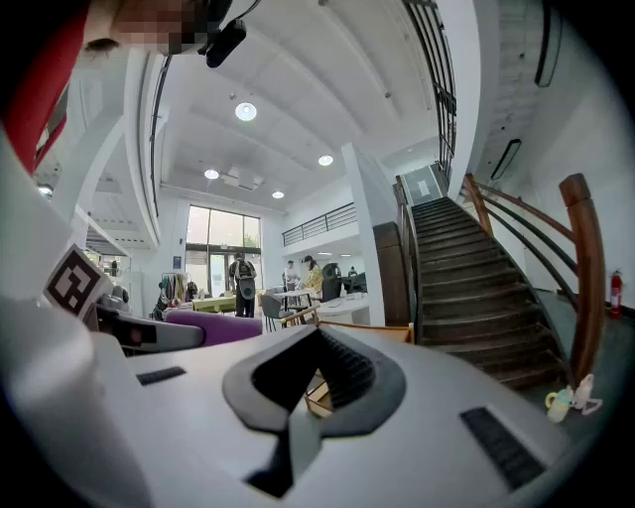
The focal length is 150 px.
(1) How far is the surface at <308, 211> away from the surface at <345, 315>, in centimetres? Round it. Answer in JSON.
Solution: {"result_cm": 506}
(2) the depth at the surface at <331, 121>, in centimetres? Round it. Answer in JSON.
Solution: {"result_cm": 324}
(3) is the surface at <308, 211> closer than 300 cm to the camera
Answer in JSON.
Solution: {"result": false}
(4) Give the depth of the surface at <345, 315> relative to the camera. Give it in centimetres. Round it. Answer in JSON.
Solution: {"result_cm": 107}
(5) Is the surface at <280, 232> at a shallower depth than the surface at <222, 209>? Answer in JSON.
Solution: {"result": false}
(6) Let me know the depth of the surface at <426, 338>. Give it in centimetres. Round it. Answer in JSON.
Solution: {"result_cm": 86}
